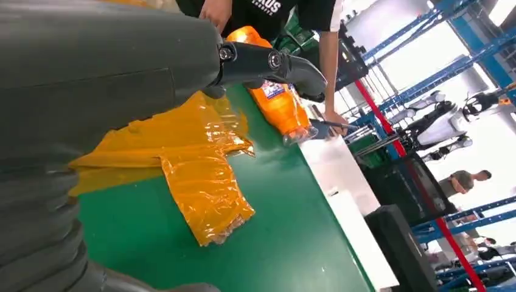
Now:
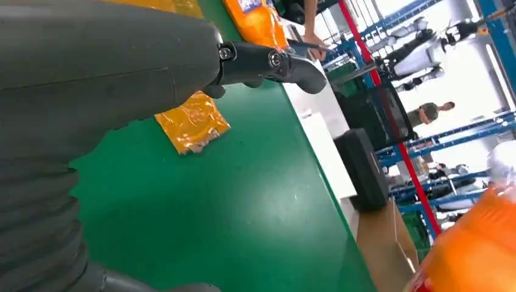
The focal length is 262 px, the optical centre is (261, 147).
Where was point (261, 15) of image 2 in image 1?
[284, 99]
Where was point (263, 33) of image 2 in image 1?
[286, 115]
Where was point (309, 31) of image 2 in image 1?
[329, 110]
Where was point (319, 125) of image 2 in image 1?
[348, 205]
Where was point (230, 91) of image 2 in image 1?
[254, 173]
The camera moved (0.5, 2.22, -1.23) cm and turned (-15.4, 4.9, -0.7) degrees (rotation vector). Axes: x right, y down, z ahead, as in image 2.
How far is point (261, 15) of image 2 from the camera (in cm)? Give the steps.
Same point in image 1: (284, 99)
Lens distortion: small
Corrected for the turn = (284, 99) rotated by (15.4, -4.9, 0.7) degrees = (264, 21)
Shift in y = 21 - 15 = 6 px, too small to triangulate
Depth by eye ≈ 54.9 cm
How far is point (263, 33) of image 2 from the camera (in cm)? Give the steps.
Same point in image 1: (286, 115)
Lens distortion: small
Corrected for the turn = (286, 115) rotated by (15.4, -4.9, 0.7) degrees = (265, 40)
Shift in y = 40 - 33 = 7 px, too small to triangulate
Depth by eye ≈ 56.3 cm
